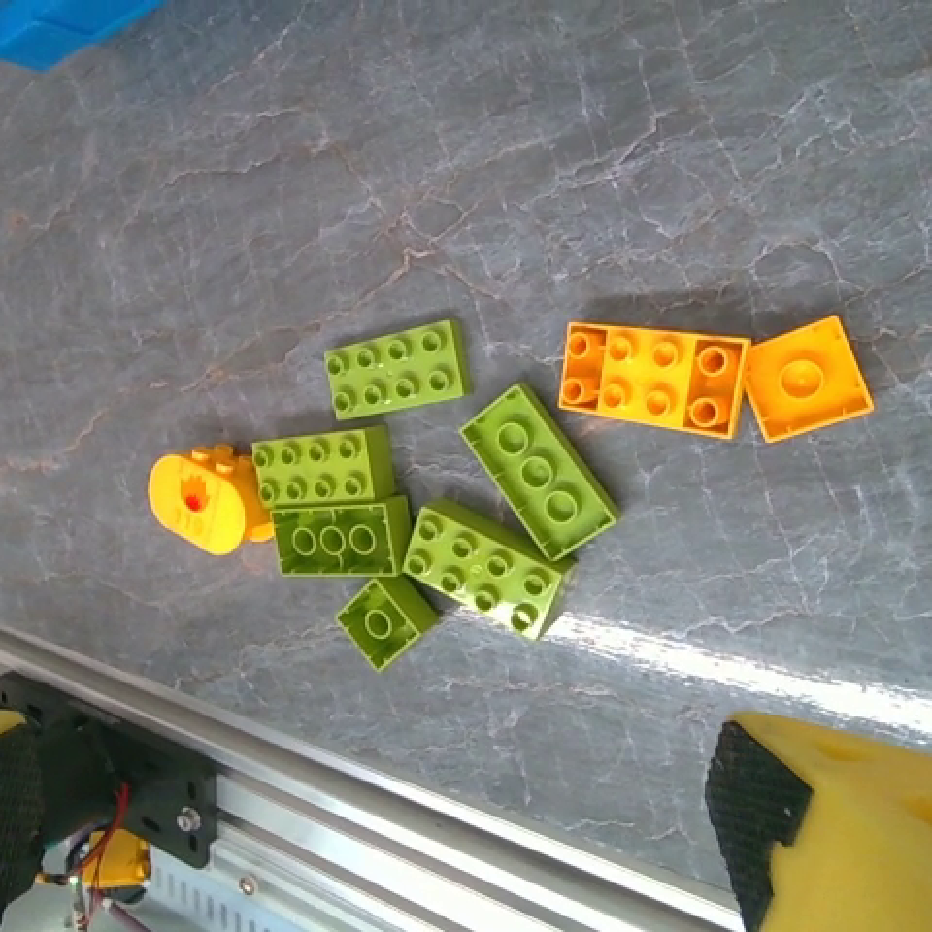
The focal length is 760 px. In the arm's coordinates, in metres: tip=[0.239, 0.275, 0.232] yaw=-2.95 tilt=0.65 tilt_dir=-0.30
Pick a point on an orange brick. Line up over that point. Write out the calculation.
Orange brick: at (802, 377)
Where the gripper would land: (707, 475)
Gap right in the picture: about 0.028 m
Gap up in the picture: about 0.036 m
Picture right, in the arm's axes = (cos(yaw), sin(yaw)) = (cos(-2.95), sin(-2.95)) = (-0.982, -0.190)
Picture up, in the arm's axes = (-sin(yaw), cos(yaw)) = (0.190, -0.982)
Move = gap right * picture right + gap up * picture up = 0.028 * (-0.982, -0.190) + 0.036 * (0.190, -0.982) = (-0.021, -0.041) m
Goal = tip + move = (0.239, 0.275) + (-0.021, -0.041) = (0.218, 0.234) m
Length of the move = sqrt((-0.021)^2 + (-0.041)^2) = 0.046 m
Lined up already (within 0.02 m)? 0.046 >= 0.02, so no
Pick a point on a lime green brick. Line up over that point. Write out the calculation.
Lime green brick: at (463, 554)
Where the gripper would land: (707, 475)
Gap right in the picture: about -0.086 m
Gap up in the picture: about -0.038 m
Picture right, in the arm's axes = (cos(yaw), sin(yaw)) = (cos(-2.95), sin(-2.95)) = (-0.982, -0.190)
Picture up, in the arm's axes = (-sin(yaw), cos(yaw)) = (0.190, -0.982)
Move = gap right * picture right + gap up * picture up = -0.086 * (-0.982, -0.190) + (-0.038) * (0.190, -0.982) = (0.077, 0.054) m
Goal = tip + move = (0.239, 0.275) + (0.077, 0.054) = (0.316, 0.329) m
Length of the move = sqrt(0.077^2 + 0.054^2) = 0.094 m
Lined up already (within 0.02 m)? 0.094 >= 0.02, so no
